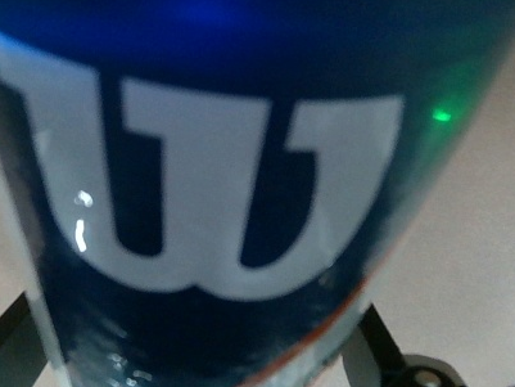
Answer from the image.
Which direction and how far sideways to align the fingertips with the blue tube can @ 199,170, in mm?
right: 4
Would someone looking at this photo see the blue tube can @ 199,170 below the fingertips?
no
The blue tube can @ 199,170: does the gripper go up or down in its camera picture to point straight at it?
up
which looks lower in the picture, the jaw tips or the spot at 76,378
the spot at 76,378
